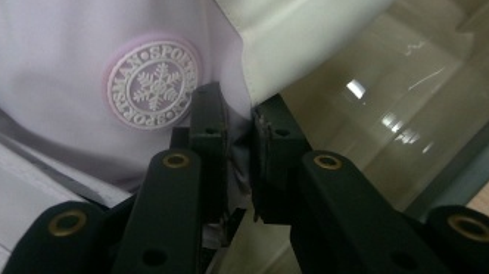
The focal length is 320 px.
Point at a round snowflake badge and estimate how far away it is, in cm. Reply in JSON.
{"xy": [152, 78], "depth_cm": 8.0}
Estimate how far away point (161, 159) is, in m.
0.066
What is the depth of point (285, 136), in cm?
7.4
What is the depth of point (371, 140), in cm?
15.5
